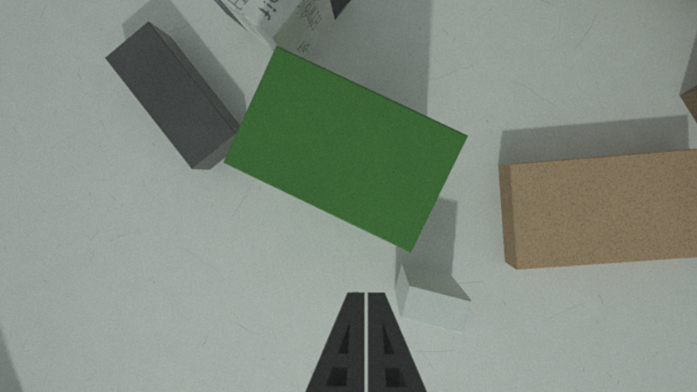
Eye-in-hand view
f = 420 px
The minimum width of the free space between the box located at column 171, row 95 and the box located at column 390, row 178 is 0.039 meters.
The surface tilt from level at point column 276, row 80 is 0°.
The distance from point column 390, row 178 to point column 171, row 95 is 0.197 meters.
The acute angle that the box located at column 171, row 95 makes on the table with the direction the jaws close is 52°.
